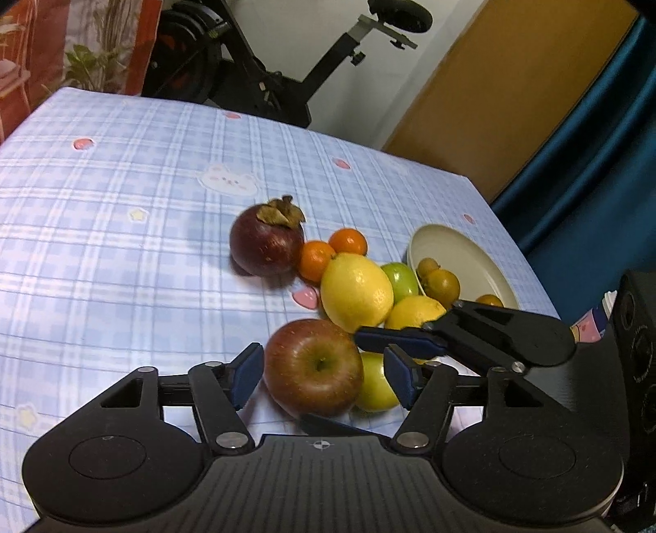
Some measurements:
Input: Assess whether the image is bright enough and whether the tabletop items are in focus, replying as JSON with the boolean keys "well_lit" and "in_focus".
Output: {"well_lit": true, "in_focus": true}
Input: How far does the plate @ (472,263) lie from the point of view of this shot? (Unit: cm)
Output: Approx. 38.9 centimetres
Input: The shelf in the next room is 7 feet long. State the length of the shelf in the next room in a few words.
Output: 7 feet
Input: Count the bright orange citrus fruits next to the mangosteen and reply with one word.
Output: Two
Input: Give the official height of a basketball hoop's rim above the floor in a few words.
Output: 10 feet (about 3.05 metres)
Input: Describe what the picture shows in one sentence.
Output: A black gripper reaches toward a group of assorted fruit and a pale plate on a table with a blue and white checked cloth, with an exercise bike in the background.
